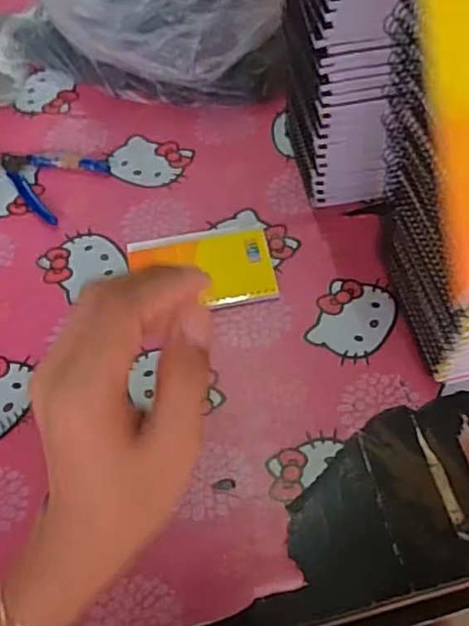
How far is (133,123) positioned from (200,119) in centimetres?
7.5

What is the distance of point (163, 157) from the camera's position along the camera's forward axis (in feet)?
2.31

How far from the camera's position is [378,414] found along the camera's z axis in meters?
0.50

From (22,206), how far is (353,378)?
0.39 m

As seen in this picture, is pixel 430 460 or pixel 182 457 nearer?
pixel 182 457

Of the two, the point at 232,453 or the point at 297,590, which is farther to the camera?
the point at 232,453

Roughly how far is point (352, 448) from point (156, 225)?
0.998ft

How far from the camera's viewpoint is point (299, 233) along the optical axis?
2.039 feet

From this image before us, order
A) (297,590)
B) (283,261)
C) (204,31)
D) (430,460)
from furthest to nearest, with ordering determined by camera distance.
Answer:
(204,31)
(283,261)
(430,460)
(297,590)

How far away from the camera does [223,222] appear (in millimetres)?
643

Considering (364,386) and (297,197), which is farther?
(297,197)

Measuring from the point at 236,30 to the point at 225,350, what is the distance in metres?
0.36

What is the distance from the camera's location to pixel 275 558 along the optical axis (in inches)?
17.38

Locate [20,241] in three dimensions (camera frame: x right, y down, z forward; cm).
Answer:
(-20.7, -6.7, 65.2)

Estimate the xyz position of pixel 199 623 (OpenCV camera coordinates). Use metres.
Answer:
(-0.023, 0.219, 0.421)

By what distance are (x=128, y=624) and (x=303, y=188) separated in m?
0.44

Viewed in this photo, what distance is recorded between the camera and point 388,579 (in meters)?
0.43

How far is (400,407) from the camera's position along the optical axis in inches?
19.80

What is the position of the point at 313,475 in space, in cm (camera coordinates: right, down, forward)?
(6.3, 12.8, 47.5)

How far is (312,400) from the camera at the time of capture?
0.51 metres

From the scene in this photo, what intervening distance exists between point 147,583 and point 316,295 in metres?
0.29

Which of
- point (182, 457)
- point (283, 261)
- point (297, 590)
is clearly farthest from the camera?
point (283, 261)

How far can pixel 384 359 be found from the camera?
1.743 feet
